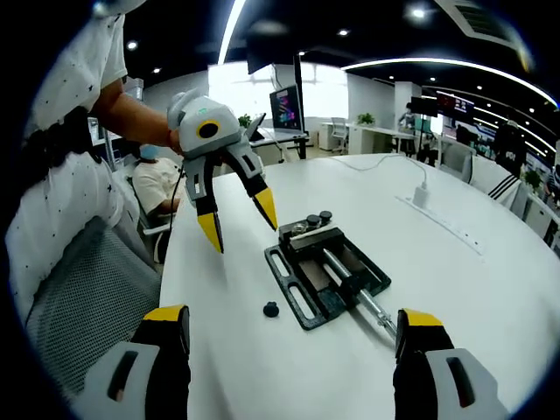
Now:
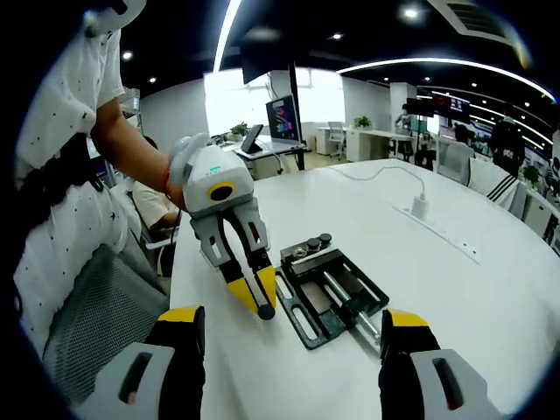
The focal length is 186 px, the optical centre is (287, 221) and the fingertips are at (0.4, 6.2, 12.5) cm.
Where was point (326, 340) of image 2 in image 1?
[325, 320]
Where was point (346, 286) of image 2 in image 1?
[346, 264]
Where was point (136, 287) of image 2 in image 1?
[127, 262]
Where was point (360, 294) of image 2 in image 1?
[361, 273]
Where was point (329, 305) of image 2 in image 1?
[328, 283]
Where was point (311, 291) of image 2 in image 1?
[309, 269]
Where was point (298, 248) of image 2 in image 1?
[297, 224]
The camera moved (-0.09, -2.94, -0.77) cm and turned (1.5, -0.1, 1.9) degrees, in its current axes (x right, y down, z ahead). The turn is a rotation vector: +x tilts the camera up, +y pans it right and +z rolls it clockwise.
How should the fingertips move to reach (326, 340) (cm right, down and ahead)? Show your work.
In image 1: (325, 320)
Lens distortion: too large to triangulate
Depth by eye ≈ 18.7 cm
Right of the camera ≈ 4.7 cm
Down from the camera ≈ 14.3 cm
From the fingertips = (right, down, depth) − fingertips = (4.7, 14.3, 18.7) − (0.4, 6.2, 12.5) = (4.3, 8.1, 6.2) cm
Would closing now pinch that exact spot? no
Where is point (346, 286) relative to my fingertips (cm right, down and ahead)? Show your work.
In image 1: (346, 264)
Lens distortion: too large to triangulate
Depth by eye ≈ 23.6 cm
Right of the camera ≈ 8.0 cm
Down from the camera ≈ 8.9 cm
From the fingertips = (right, down, depth) − fingertips = (8.0, 8.9, 23.6) − (0.4, 6.2, 12.5) = (7.6, 2.7, 11.1) cm
Would closing now pinch that exact spot? no
